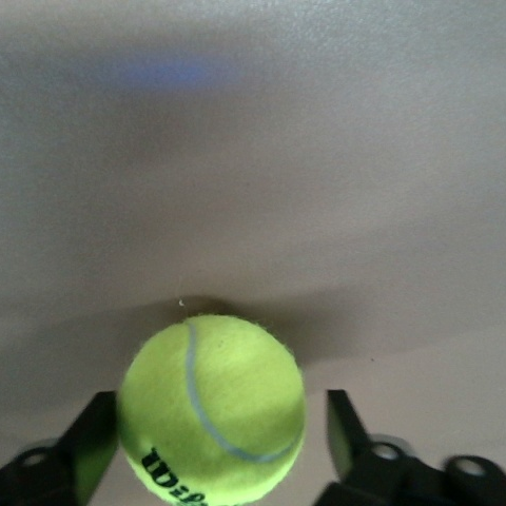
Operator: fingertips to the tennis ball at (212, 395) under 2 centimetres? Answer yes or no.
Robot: No.
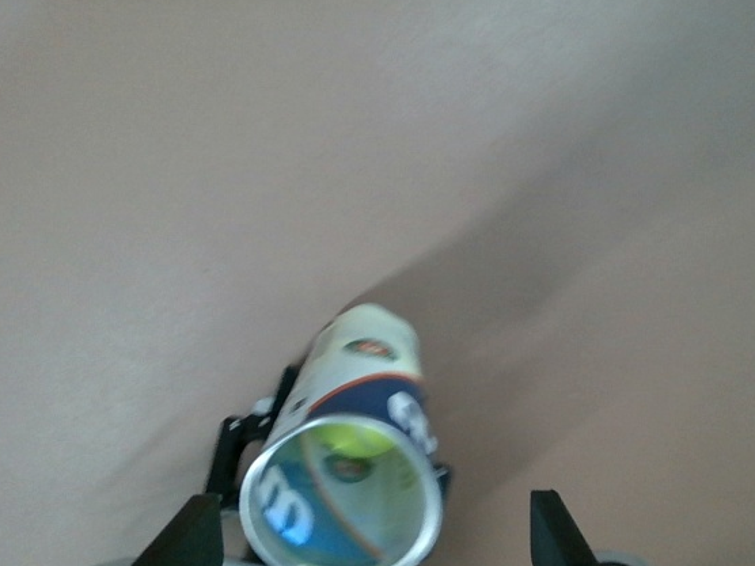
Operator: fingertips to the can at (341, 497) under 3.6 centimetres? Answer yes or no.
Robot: No.
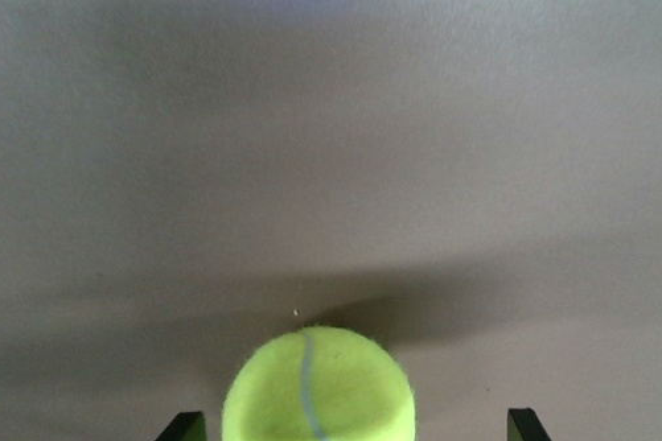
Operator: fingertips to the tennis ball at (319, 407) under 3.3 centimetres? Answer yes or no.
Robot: Yes.
